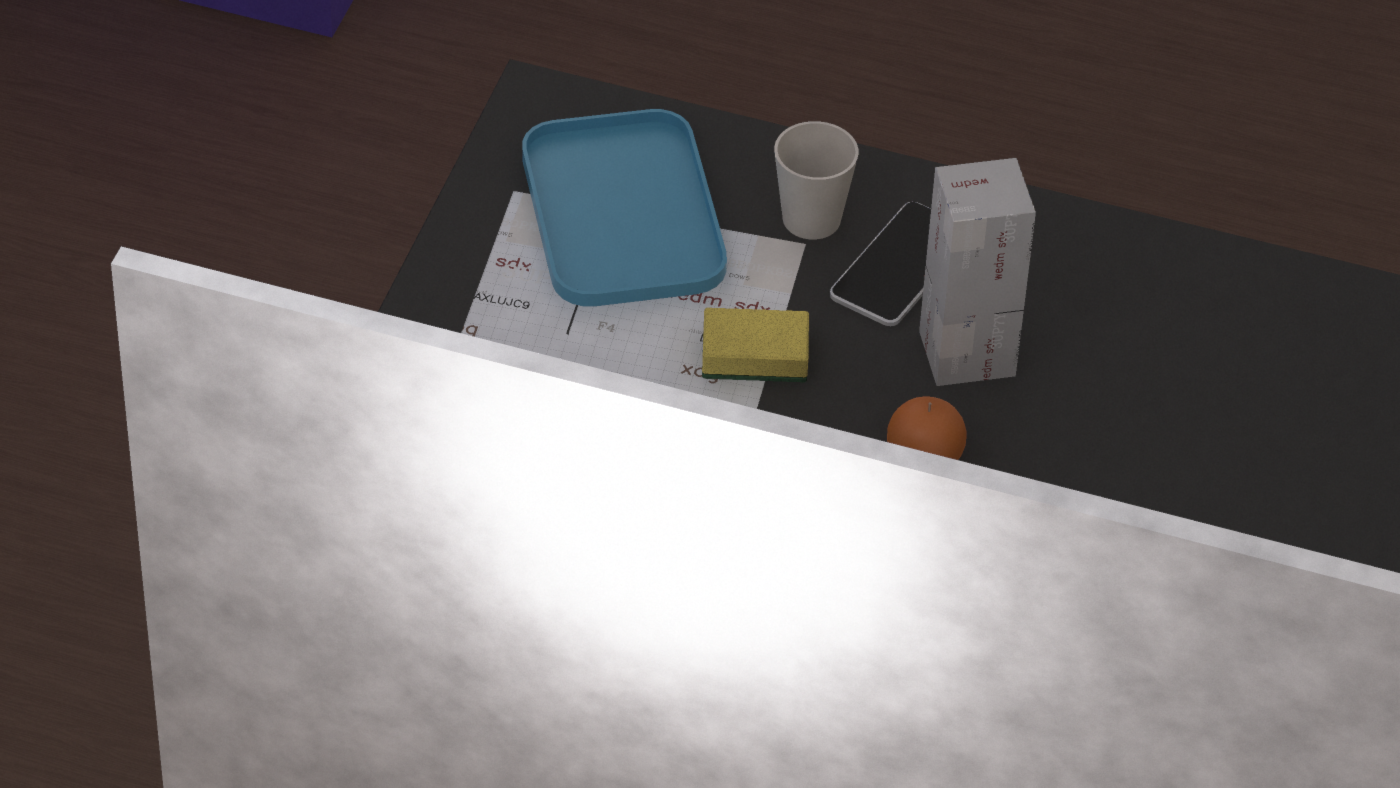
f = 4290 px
1. How much distance separates the camera from the sponge @ [755, 345]? [meters] Just the number.
4.01
2. Range to the point at [935, 450]? [meters] Just the number.
3.91
3. how far away is the point at [816, 211] from the camera in this shot
[meters] Just the number.
4.12
4. Checking: how far is the box @ [976, 271] from my camera right now? [meters] Just the number.
3.92
5. From the box @ [976, 271], how far is the point at [922, 151]? [meters] Just the number.
1.25
6. What is the distance between the sponge @ [755, 345] and the cup @ [814, 177], measured point to point? [meters] Just the number.
0.18
7. For this image, determine the depth of the point at [246, 695]. [meters] Just the number.
3.68
8. the point at [922, 151] further from lens than the point at [935, 440]
Yes
